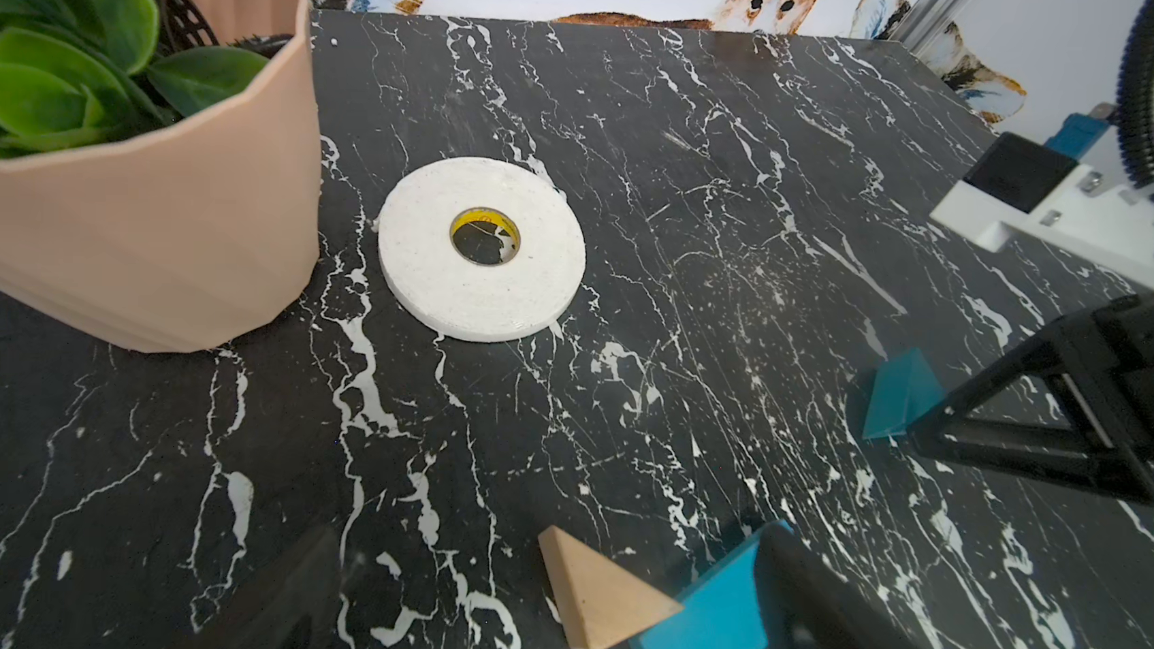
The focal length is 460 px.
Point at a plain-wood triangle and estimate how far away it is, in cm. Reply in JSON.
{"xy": [600, 593], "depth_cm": 16.9}
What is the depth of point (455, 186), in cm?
28.3
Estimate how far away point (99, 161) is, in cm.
11.1
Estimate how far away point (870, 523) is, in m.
0.239
